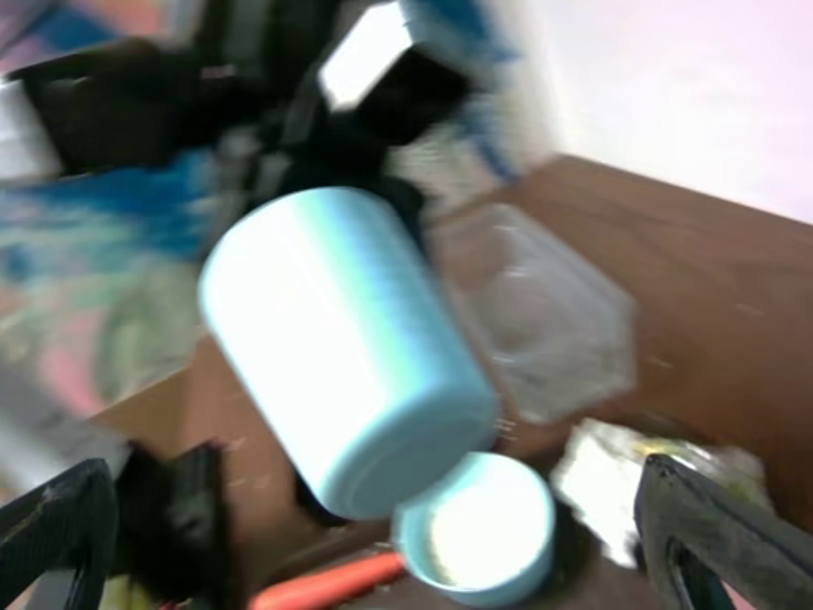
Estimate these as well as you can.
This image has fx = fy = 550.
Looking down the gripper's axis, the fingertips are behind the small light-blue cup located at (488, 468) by 29.3cm.
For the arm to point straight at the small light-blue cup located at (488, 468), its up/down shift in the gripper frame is 25.0cm down.
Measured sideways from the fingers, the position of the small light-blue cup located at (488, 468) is 9.0cm right.
